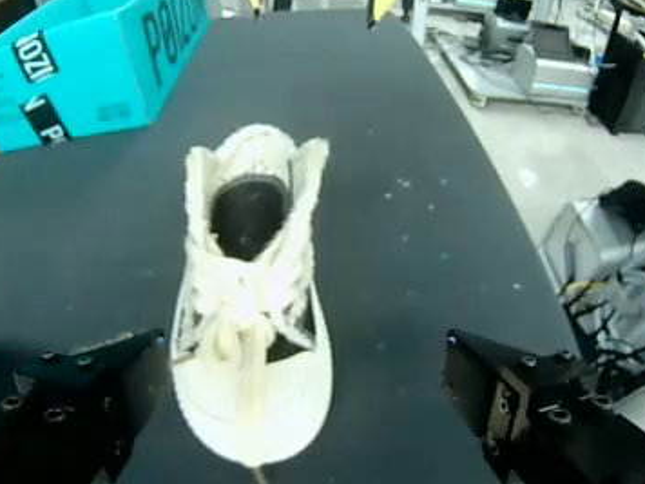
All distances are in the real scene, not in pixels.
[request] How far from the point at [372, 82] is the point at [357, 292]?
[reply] 32 centimeters.
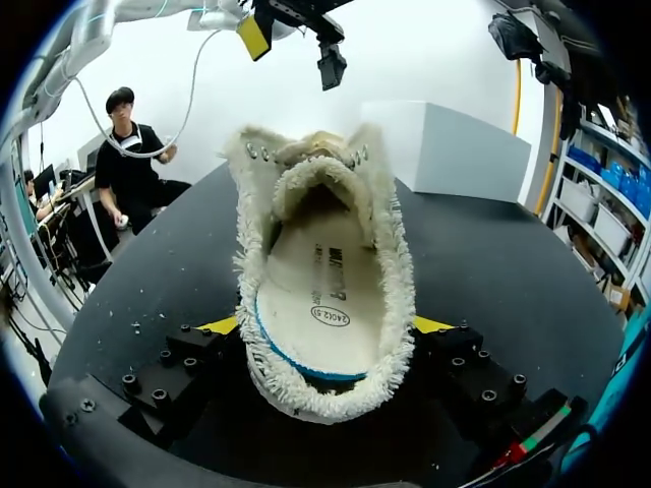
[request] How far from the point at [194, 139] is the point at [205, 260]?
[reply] 164 centimeters.
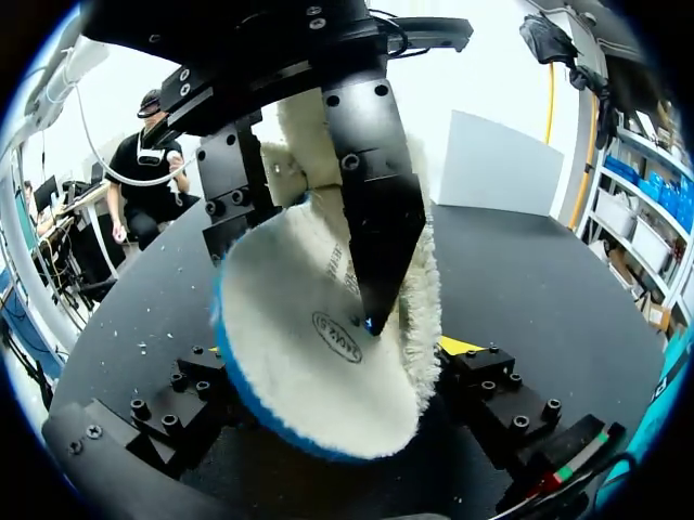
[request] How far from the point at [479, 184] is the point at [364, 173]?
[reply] 31 centimeters.
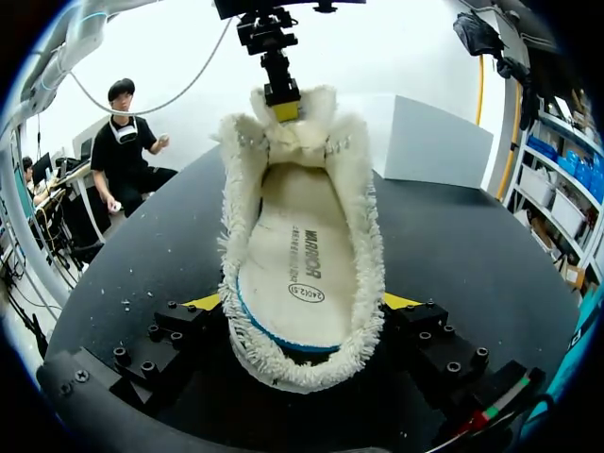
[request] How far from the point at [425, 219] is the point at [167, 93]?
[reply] 184 centimeters.
